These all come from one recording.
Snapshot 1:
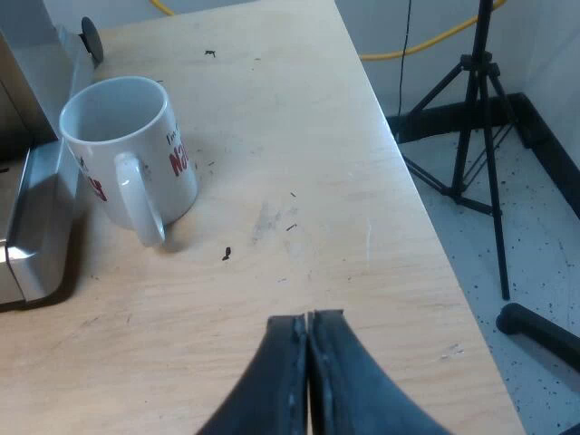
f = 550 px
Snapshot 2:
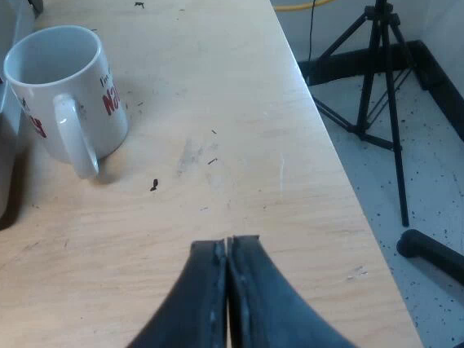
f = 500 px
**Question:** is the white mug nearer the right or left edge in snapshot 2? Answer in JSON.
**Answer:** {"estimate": "left"}

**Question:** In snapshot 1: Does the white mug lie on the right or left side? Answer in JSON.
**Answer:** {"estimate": "left"}

